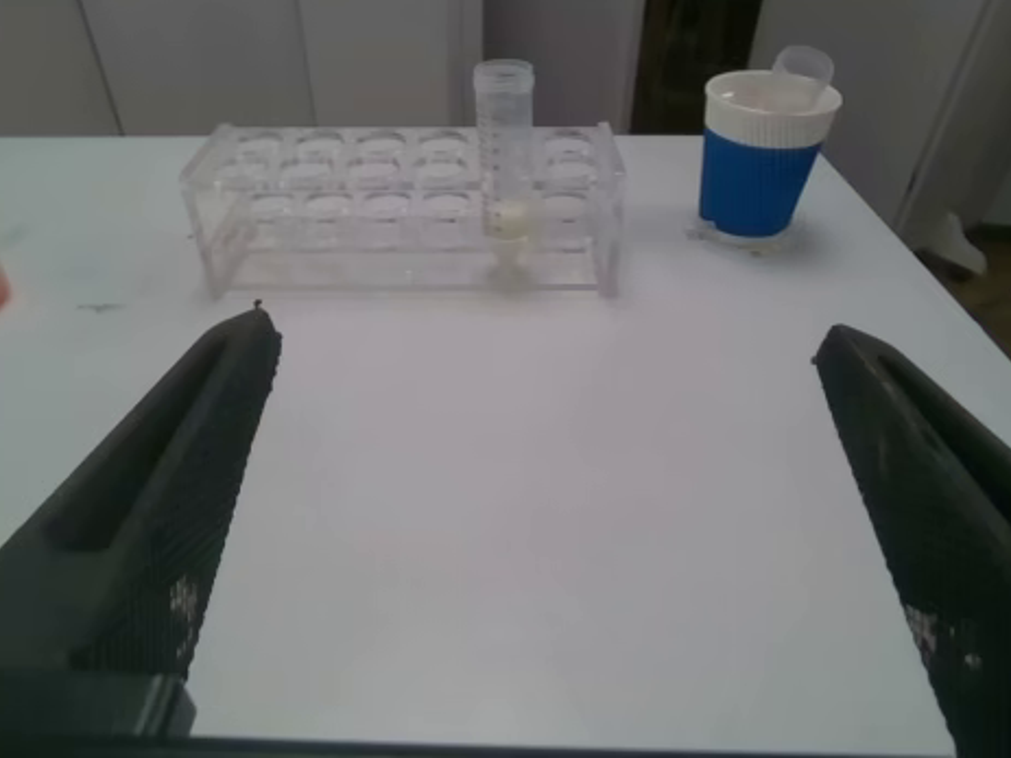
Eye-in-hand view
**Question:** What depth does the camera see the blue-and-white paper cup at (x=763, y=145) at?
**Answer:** It's 40.8 centimeters away.

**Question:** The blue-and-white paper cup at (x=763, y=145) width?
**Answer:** Somewhere near 6.4 centimeters.

